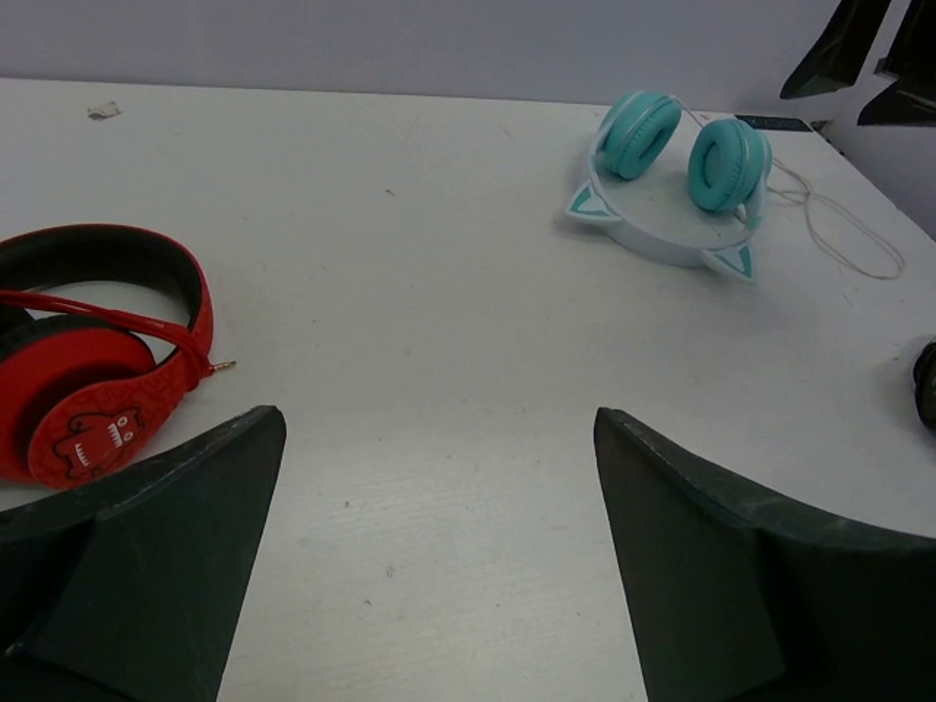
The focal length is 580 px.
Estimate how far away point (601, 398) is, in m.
0.40
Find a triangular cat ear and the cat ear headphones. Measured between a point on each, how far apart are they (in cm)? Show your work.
Triangular cat ear: at (587, 205), depth: about 50.4 cm
Cat ear headphones: at (733, 157), depth: about 52.7 cm
Gap in the image plane: about 15.1 cm
Depth gap = 52.7 - 50.4 = 2.3 cm
Straight-line distance = sqrt(gap in the image plane^2 + depth gap^2) = sqrt(15.1^2 + 2.3^2) = 15.3 cm
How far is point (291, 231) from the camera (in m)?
0.46
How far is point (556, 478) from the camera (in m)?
0.36
